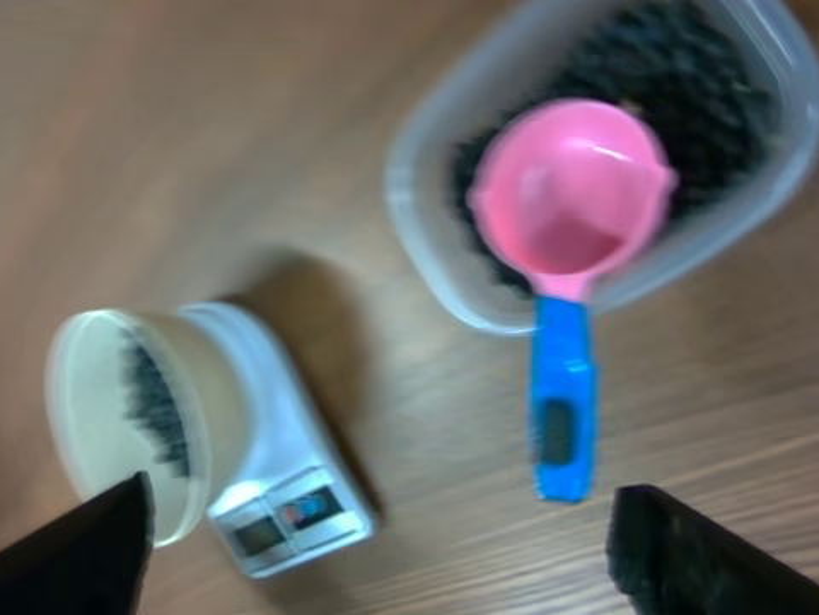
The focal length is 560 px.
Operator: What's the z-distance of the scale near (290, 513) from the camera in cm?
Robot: 42.1 centimetres
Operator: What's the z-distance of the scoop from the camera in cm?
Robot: 24.1 centimetres
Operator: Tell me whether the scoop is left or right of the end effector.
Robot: right
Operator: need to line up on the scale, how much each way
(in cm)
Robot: 7.7 centimetres to the left, then 24.7 centimetres down
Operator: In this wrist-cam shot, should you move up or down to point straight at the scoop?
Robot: up
